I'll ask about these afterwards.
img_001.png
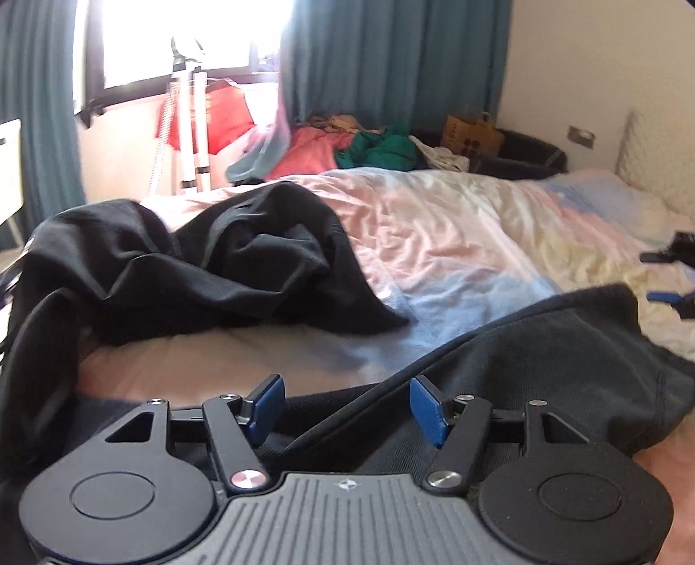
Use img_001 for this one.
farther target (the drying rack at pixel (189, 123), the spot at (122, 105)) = The spot at (122, 105).
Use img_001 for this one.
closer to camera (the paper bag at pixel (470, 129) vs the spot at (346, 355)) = The spot at (346, 355).
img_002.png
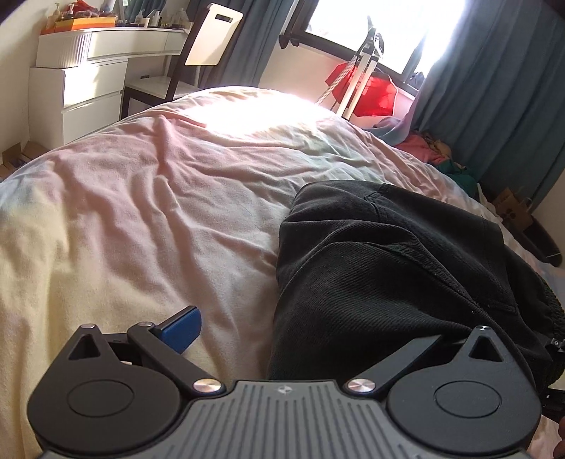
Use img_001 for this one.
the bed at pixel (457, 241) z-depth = 0.47 metres.
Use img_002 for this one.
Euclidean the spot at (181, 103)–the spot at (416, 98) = 1.47 metres.
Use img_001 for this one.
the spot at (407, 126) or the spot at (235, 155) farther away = The spot at (407, 126).
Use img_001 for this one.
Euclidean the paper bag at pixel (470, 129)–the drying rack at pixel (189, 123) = 1.41 metres.
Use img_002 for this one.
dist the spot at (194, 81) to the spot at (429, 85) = 1.61 metres.
